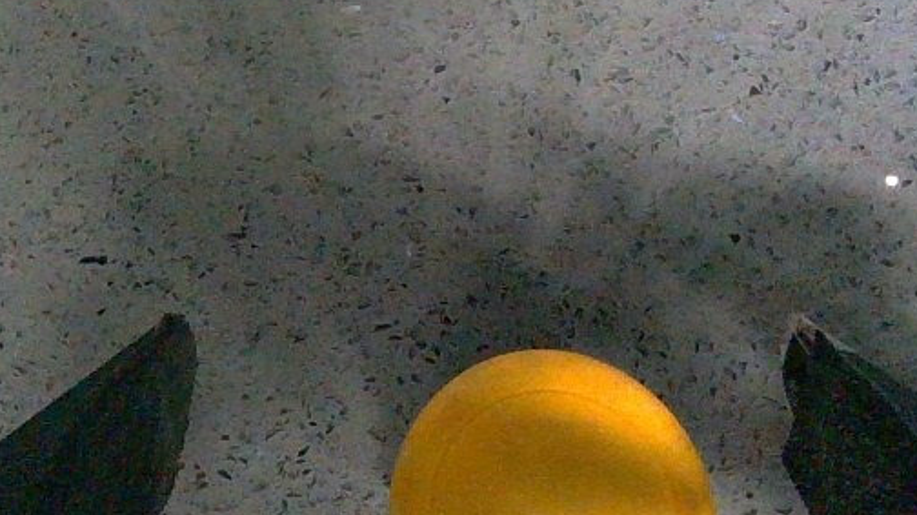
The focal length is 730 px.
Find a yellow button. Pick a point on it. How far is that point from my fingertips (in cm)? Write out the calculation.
Where the fingertips would meet: pixel (481, 344), depth: about 10.2 cm
Yellow button: pixel (550, 488), depth: about 7.9 cm
Forward = object depth - fingertip depth = 7.9 - 10.2 = -2.3 cm
Right of the fingertips: about 0.6 cm
Down from the fingertips: about 1.1 cm
Straight-line distance = sqrt(forward^2 + right^2 + down^2) = sqrt((-2.3)^2 + 0.6^2 + 1.1^2) = 2.6 cm
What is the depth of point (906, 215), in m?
0.165
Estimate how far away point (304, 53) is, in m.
0.196
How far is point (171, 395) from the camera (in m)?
0.092
